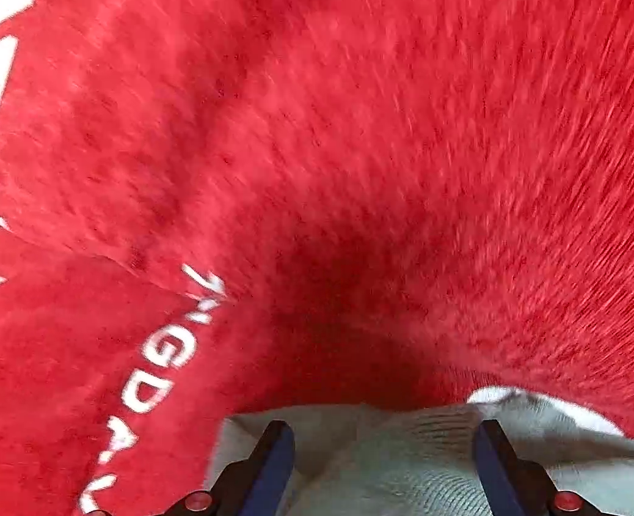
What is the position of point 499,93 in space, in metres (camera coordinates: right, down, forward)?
(0.052, -0.053, 0.098)

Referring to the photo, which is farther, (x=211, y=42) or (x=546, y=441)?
(x=546, y=441)

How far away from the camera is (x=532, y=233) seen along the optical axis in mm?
113

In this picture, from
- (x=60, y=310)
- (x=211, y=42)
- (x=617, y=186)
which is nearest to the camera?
(x=617, y=186)

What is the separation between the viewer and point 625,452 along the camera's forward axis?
0.522ft

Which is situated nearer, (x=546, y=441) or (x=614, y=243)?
(x=614, y=243)

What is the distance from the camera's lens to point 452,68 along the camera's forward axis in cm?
10.1

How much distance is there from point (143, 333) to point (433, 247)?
0.195 m

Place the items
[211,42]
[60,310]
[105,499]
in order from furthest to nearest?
[60,310], [105,499], [211,42]

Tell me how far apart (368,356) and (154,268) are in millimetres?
147

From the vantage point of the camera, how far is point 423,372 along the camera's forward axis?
0.196m

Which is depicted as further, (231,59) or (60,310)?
(60,310)

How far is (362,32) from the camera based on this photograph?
0.106 meters

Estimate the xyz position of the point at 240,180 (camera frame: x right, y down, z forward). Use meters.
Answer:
(-0.033, -0.033, 0.157)

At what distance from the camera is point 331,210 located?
14.3cm

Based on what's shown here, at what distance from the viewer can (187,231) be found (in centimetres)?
19.6

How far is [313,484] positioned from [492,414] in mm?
105

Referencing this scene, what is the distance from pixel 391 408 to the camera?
0.620 ft

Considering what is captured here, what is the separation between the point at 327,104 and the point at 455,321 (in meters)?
0.102

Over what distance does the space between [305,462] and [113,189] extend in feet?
0.536

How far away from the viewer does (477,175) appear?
0.373 feet

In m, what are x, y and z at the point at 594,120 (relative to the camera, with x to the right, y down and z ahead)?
(0.079, -0.047, 0.086)

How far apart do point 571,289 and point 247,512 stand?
0.129 m
